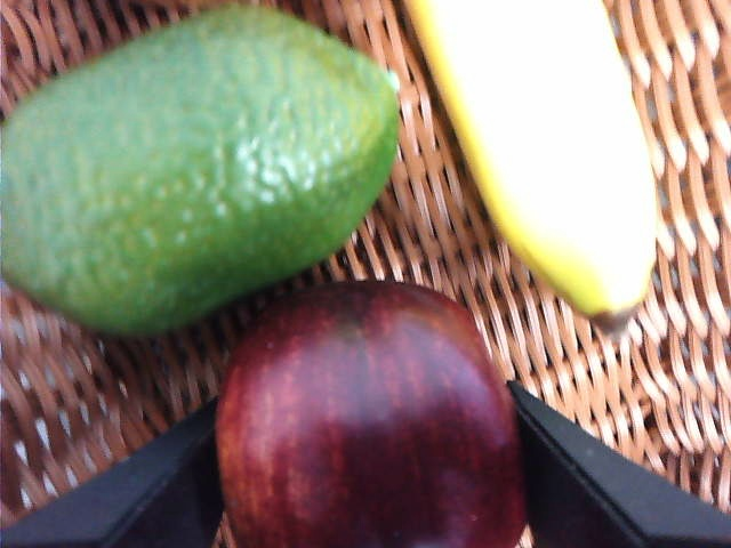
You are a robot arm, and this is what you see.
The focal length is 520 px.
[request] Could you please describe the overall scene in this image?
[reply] The image is a close view of a brown wicker surface with a green oval fruit, a yellow banana and a glossy dark red fruit. The banana is strongly overexposed and appears nearly white along much of its length. Dark gripper fingers are visible on either side of the red fruit.
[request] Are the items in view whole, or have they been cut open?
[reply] They appear whole.
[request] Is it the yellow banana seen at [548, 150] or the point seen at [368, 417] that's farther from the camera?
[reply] the yellow banana
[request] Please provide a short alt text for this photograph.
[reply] A green oval fruit, a yellow banana and a dark red fruit on a brown woven wicker surface.
